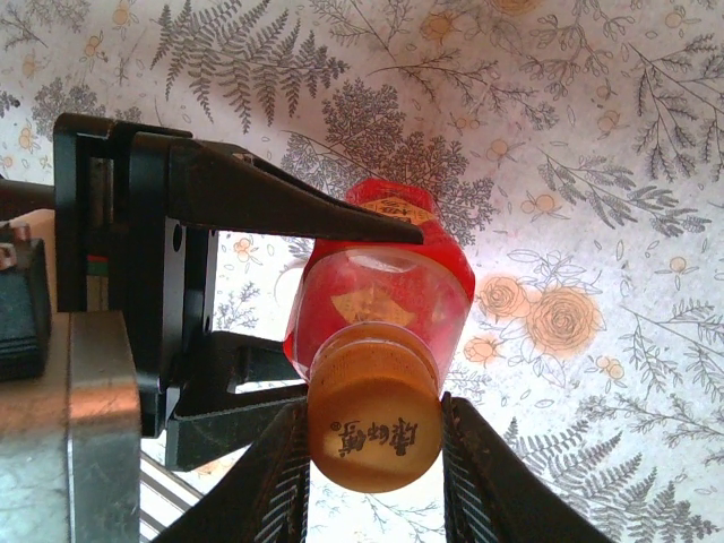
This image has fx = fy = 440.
Of the spot at (627, 160) and the spot at (89, 140), the one nearer the lens is the spot at (89, 140).
The spot at (552, 419) has a depth from the camera of 11.6 inches.
The range from the camera to the spot at (621, 109) is 10.8 inches.
The z-distance from the camera to the spot at (656, 191) is 10.7 inches.
Measured from the camera, the spot at (249, 292) is 13.1 inches away.
The spot at (89, 140) and the spot at (656, 191) sit about 11.8 inches from each other.
Seen from the camera, the spot at (120, 252) lies at a depth of 4.4 inches.
